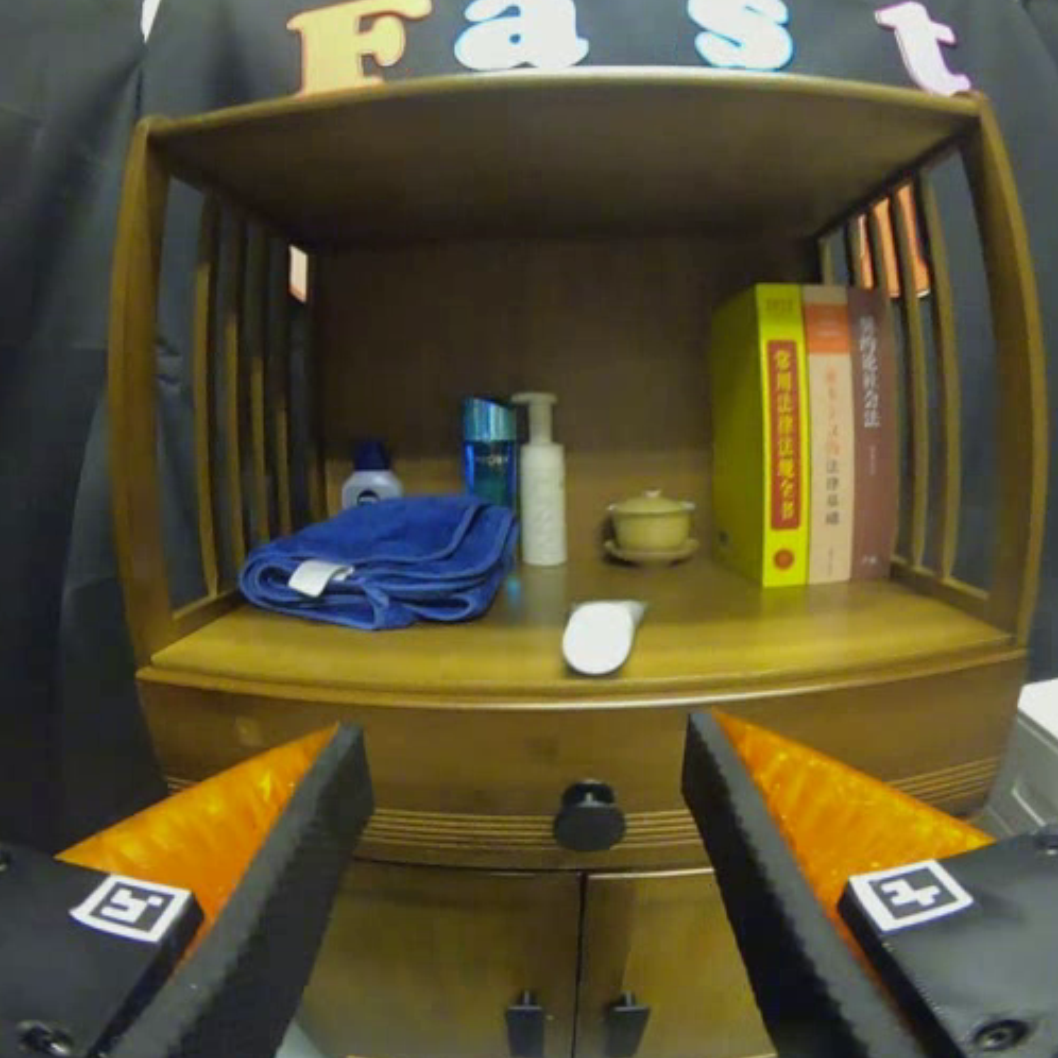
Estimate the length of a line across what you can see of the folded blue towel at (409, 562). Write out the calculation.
Real size ~ 20.8 cm
Endpoints: (245, 562), (510, 562)
Apparent size = 510 - 245 = 265 px
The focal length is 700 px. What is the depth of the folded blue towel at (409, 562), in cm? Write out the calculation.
Distance = focal length * real size / apparent size = 700 * 20.8 / 265 = 54.9 cm
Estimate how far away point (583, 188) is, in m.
0.586
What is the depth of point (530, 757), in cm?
36.0
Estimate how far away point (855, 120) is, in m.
0.406
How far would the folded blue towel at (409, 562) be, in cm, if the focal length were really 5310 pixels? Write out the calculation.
Distance = focal length * real size / apparent size = 5310 * 20.8 / 265 = 416.8 cm
